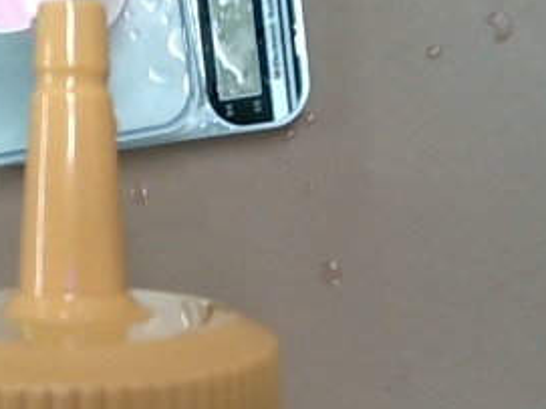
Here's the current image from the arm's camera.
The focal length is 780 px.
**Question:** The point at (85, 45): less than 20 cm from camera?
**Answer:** yes

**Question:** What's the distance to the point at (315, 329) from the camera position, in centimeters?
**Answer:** 42.8 cm

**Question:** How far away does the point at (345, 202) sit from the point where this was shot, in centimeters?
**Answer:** 42.3 cm

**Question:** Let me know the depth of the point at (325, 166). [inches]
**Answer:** 16.7 in

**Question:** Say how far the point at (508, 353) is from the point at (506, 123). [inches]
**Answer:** 4.6 in

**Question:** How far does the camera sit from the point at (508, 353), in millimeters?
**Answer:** 416 mm

